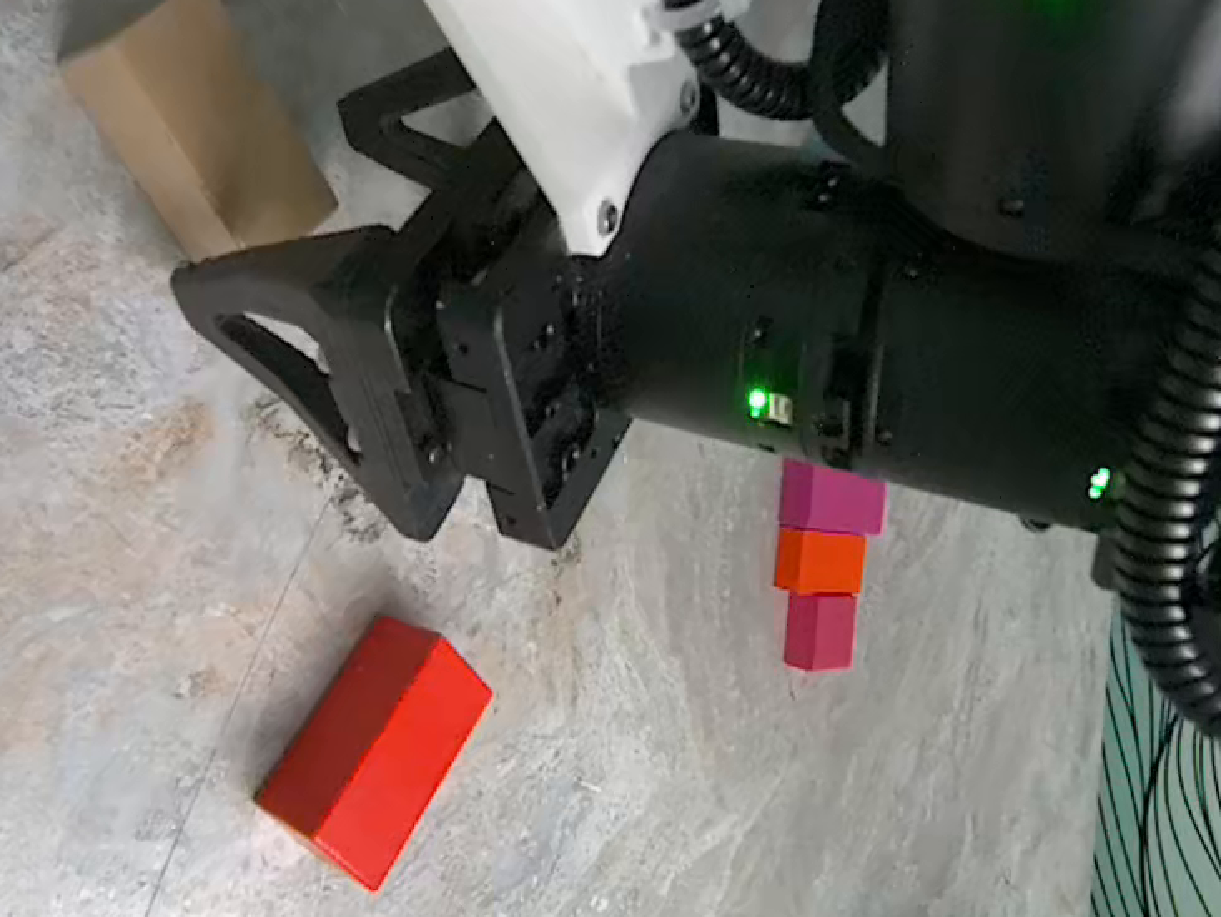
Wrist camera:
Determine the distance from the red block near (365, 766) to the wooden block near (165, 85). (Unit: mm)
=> About 166 mm.
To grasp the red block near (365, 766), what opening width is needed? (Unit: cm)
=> About 3.9 cm.
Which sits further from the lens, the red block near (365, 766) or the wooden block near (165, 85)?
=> The red block.
